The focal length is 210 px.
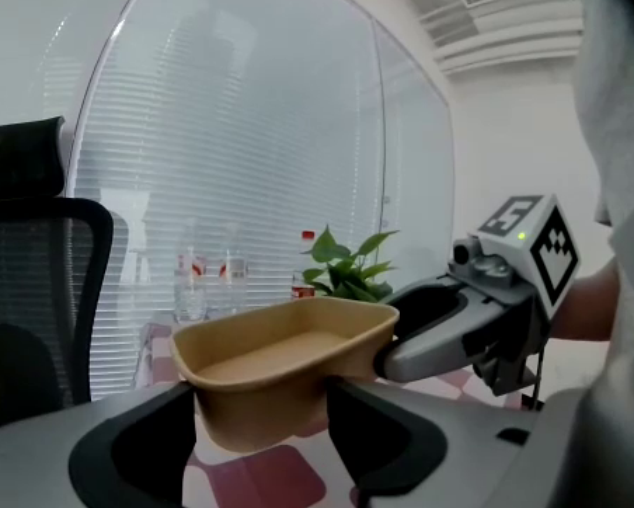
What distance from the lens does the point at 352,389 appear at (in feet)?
0.237

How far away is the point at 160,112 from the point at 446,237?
1578mm

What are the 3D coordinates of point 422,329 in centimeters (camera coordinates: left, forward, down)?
(-7.7, 14.3, 5.0)

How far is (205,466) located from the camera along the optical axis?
0.101 metres

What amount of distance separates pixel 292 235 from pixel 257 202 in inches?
5.81

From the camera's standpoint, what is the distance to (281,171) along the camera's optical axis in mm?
615

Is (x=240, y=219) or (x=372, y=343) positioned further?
(x=240, y=219)

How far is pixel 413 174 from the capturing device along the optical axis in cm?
112.5

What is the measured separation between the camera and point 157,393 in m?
0.049

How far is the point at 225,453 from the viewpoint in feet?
0.392

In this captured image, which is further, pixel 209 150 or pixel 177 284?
pixel 209 150

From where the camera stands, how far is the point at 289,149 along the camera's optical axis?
62.8cm

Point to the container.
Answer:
(288, 357)

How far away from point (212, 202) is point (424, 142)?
1.285 m

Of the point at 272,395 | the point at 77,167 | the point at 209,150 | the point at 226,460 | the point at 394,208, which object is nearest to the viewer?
the point at 272,395

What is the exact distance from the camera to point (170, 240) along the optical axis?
1.398 ft

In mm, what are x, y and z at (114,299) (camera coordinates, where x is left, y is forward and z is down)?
(458, 336, 92)

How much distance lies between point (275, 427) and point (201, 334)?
2.94 inches
